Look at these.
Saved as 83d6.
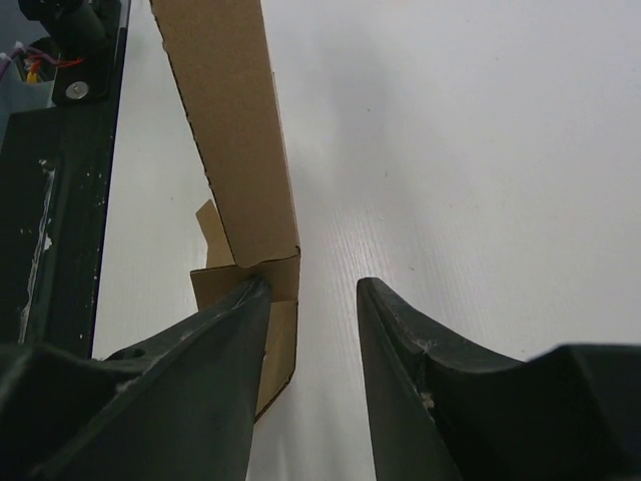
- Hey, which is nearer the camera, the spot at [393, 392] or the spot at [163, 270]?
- the spot at [393, 392]
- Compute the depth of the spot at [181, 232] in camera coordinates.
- 400 mm
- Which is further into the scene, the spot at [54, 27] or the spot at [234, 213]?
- the spot at [54, 27]
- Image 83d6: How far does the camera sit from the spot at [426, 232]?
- 383 mm
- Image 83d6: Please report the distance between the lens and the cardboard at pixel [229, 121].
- 99 mm
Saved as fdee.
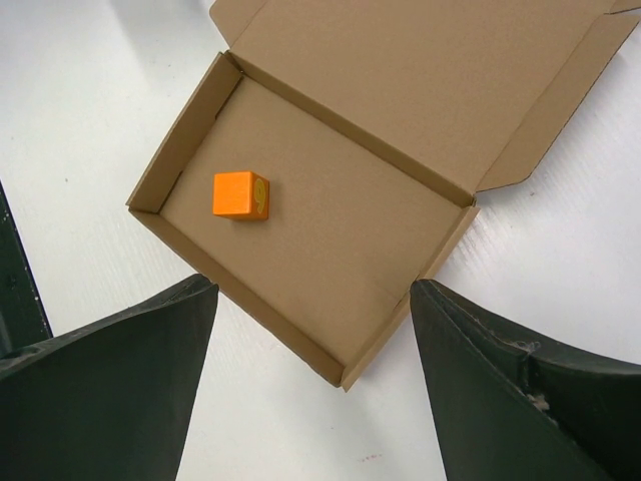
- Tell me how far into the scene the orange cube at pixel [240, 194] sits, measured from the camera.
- 259 mm
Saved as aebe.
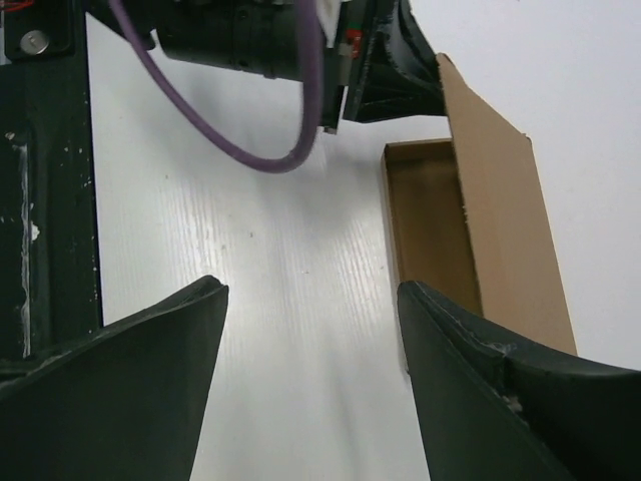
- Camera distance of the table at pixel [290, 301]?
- 351 mm
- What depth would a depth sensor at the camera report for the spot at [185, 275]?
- 359 mm
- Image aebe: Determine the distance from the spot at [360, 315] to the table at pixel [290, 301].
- 63 mm
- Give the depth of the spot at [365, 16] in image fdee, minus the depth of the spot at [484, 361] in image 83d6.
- 182 mm
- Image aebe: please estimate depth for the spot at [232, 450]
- 325 mm
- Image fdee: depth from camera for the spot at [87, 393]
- 68 mm
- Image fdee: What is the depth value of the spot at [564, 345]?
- 82 mm
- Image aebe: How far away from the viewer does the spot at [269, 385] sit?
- 336 mm
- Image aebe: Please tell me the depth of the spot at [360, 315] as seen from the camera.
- 347 mm
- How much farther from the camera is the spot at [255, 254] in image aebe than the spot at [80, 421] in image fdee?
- 296 mm
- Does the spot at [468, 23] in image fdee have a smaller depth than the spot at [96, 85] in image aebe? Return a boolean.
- true
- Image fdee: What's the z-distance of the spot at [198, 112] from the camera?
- 285 mm
